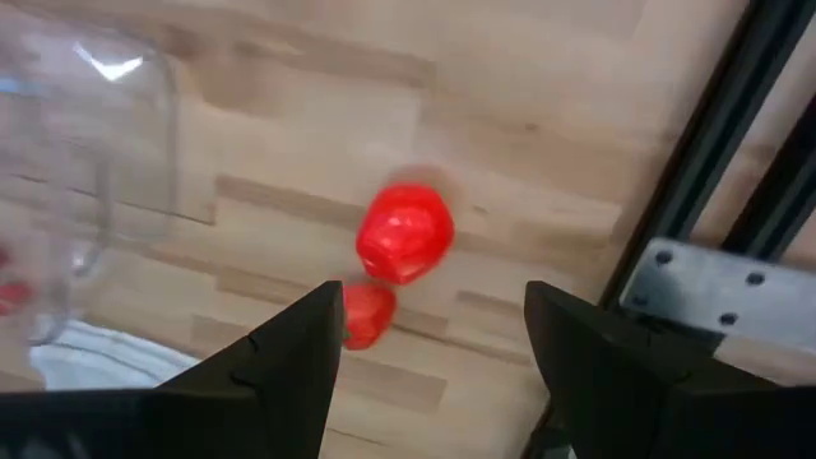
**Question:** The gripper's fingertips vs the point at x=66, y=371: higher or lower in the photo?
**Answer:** higher

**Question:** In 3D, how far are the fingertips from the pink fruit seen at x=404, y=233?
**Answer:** around 0.126 m

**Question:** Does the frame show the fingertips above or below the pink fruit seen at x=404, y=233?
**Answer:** below

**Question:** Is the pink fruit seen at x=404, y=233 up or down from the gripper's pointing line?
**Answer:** down

